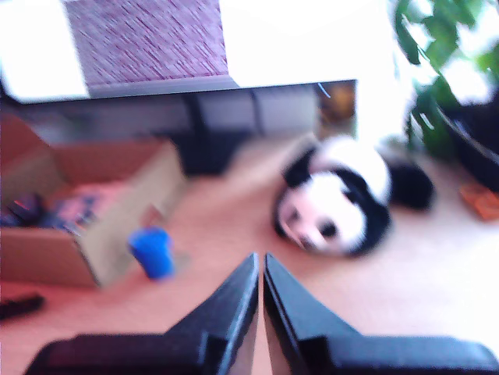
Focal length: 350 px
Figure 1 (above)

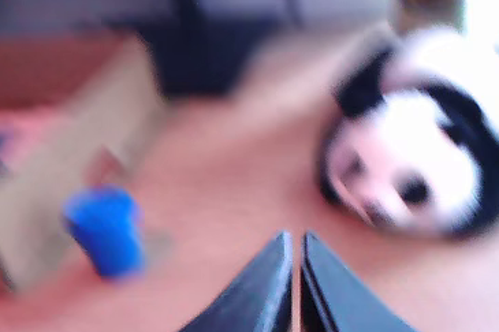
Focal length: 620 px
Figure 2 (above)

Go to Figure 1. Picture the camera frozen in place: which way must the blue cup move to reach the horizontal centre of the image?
Right.
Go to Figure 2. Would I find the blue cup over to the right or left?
Left.
